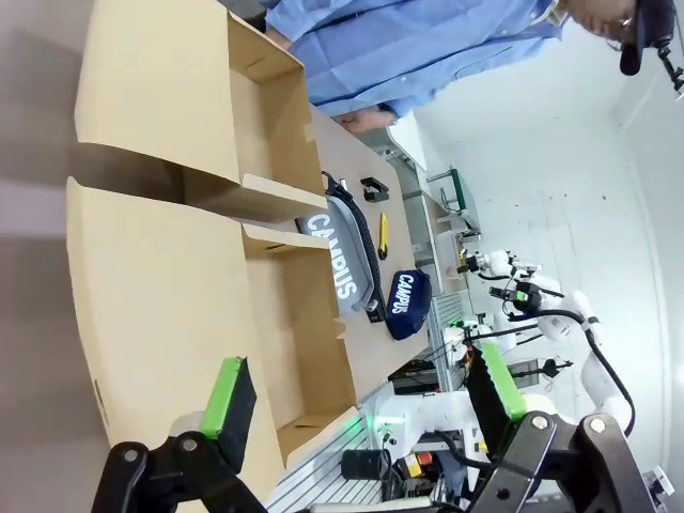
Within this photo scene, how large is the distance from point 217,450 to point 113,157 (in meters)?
0.340

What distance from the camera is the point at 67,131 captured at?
277mm

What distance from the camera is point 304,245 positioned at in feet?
1.606

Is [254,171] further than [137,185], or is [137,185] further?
[254,171]

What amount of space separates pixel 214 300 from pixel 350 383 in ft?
0.933

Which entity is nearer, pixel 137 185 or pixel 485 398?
pixel 485 398

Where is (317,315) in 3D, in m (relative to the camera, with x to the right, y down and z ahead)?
(-0.033, 0.075, 0.538)

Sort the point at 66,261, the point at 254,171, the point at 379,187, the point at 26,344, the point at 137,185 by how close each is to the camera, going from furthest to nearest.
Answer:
1. the point at 379,187
2. the point at 254,171
3. the point at 137,185
4. the point at 66,261
5. the point at 26,344

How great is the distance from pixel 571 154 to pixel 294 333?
3537mm

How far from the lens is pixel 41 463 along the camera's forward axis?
0.201 m

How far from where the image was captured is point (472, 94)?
281.4cm

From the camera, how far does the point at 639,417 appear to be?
8.331 feet

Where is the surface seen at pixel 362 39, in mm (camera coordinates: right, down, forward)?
(41, -435, 669)

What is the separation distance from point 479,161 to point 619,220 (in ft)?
4.778

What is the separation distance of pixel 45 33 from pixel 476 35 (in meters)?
0.718

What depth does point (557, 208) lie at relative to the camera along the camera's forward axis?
311.7 centimetres

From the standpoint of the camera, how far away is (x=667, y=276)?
2518mm

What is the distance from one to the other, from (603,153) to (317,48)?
3.419m

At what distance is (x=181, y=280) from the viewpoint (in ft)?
0.845

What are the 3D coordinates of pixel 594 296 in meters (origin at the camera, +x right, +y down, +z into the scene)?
(2.212, 0.301, 2.884)

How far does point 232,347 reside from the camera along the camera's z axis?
0.304 meters

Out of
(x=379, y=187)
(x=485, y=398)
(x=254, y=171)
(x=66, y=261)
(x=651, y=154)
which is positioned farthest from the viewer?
(x=651, y=154)

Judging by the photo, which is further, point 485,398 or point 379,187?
point 379,187
